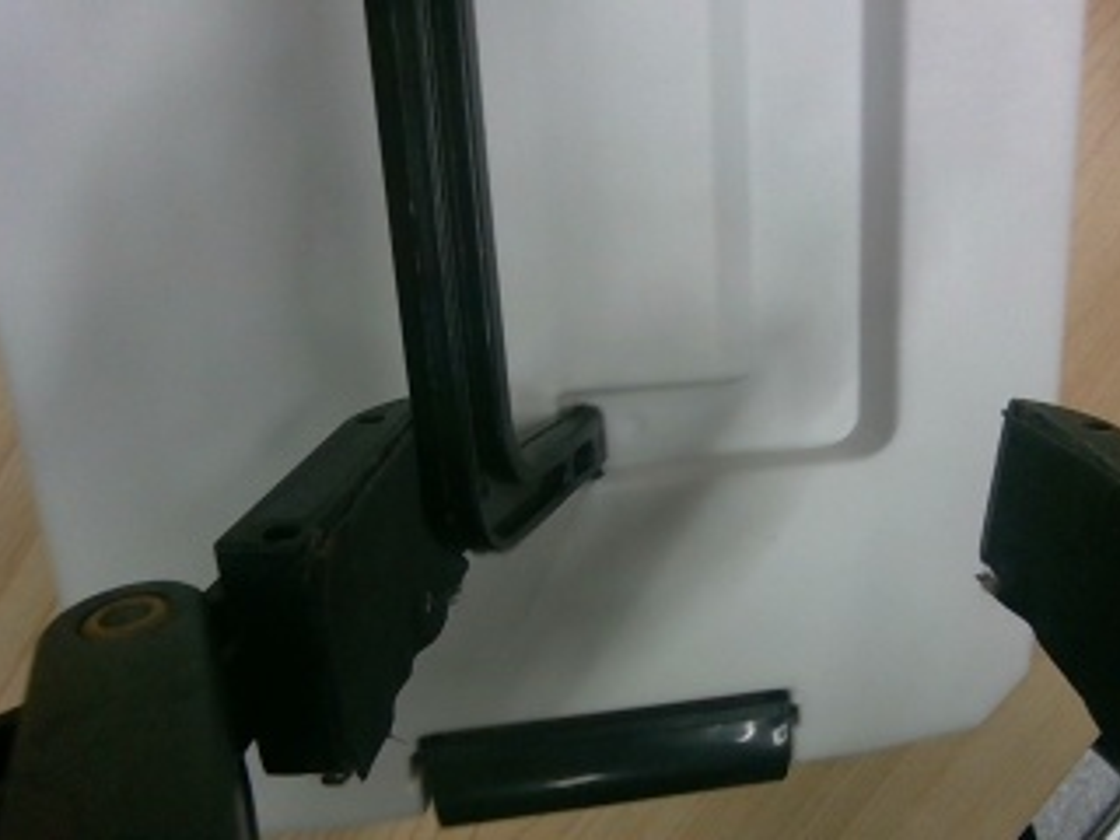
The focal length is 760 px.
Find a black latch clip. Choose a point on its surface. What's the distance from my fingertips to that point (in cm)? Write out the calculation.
Where the fingertips would meet: pixel (716, 471), depth ≈ 11.4 cm
Black latch clip: pixel (610, 750), depth ≈ 14.5 cm
Forward = object depth - fingertip depth = 14.5 - 11.4 = 3.1 cm
Right of the fingertips ≈ -1.7 cm
Down from the fingertips ≈ 5.6 cm
Distance = sqrt(forward^2 + right^2 + down^2) = sqrt(3.1^2 + (-1.7)^2 + 5.6^2) = 6.6 cm
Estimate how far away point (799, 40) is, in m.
0.127
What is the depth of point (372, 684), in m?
0.073
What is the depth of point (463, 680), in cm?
14.3
